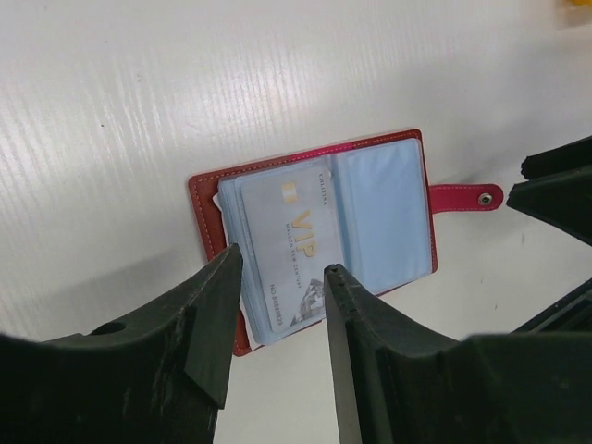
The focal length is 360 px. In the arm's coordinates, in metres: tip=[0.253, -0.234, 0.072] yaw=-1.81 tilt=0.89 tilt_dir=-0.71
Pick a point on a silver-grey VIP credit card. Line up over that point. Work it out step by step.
Silver-grey VIP credit card: at (289, 203)
Spot straight below the gripper: (243, 253)
Gap right in the picture ≈ 0.026 m
Gap up in the picture ≈ 0.026 m
Picture right, in the arm's axes = (cos(yaw), sin(yaw)) = (cos(-1.81), sin(-1.81)) = (-0.237, -0.972)
Picture up, in the arm's axes = (-sin(yaw), cos(yaw)) = (0.972, -0.237)
Move = gap right * picture right + gap up * picture up = 0.026 * (-0.237, -0.972) + 0.026 * (0.972, -0.237) = (0.019, -0.031) m
New position = tip + move = (0.253, -0.234) + (0.019, -0.031) = (0.272, -0.265) m
Distance to move = sqrt(0.019^2 + (-0.031)^2) = 0.036 m
Lined up already (within 0.02 m)? 0.036 >= 0.02, so no
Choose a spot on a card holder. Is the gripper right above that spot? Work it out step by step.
Card holder: at (385, 203)
Spot straight below the gripper: (243, 253)
Gap right in the picture ≈ 0.093 m
Gap up in the picture ≈ 0.023 m
Picture right, in the arm's axes = (cos(yaw), sin(yaw)) = (cos(-1.81), sin(-1.81)) = (-0.237, -0.972)
Picture up, in the arm's axes = (-sin(yaw), cos(yaw)) = (0.972, -0.237)
Move = gap right * picture right + gap up * picture up = 0.093 * (-0.237, -0.972) + 0.023 * (0.972, -0.237) = (0.000, -0.096) m
New position = tip + move = (0.253, -0.234) + (0.000, -0.096) = (0.253, -0.330) m
Distance to move = sqrt(0.000^2 + (-0.096)^2) = 0.096 m
Lined up (within 0.02 m)? 0.096 >= 0.02, so no
